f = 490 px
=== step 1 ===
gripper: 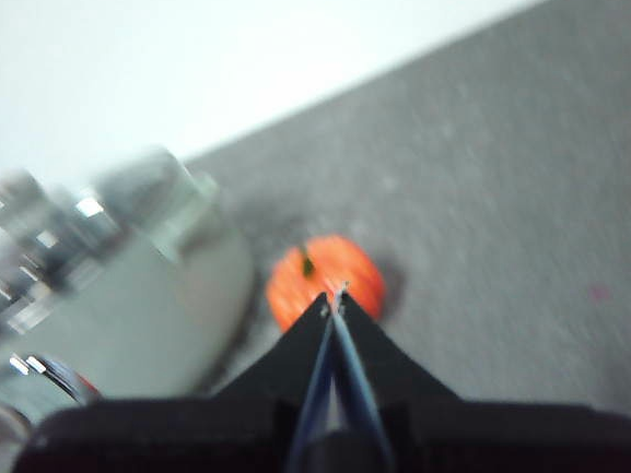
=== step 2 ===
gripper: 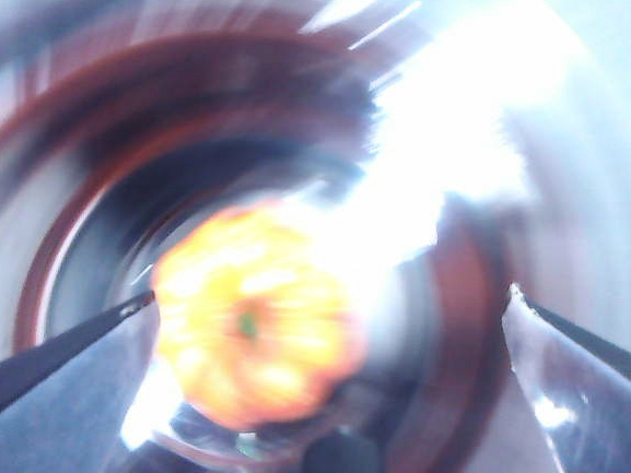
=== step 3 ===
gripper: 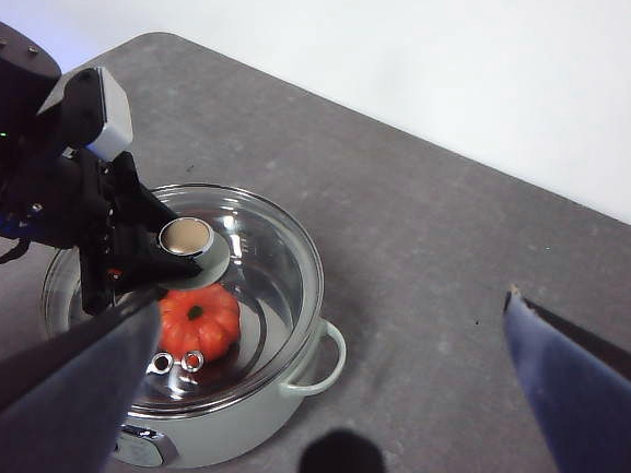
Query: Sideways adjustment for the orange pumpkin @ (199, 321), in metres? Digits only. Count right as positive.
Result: -0.120
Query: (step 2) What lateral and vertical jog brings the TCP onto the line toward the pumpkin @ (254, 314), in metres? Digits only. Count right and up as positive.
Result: (-0.027, -0.022)
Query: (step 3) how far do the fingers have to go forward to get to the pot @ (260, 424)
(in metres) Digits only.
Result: 0.213
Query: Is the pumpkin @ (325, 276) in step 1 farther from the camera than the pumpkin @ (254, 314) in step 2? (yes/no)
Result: yes
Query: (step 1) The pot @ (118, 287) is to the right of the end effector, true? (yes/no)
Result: no
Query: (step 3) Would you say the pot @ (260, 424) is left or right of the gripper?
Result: left
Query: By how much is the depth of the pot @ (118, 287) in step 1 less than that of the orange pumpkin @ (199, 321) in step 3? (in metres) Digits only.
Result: 0.120
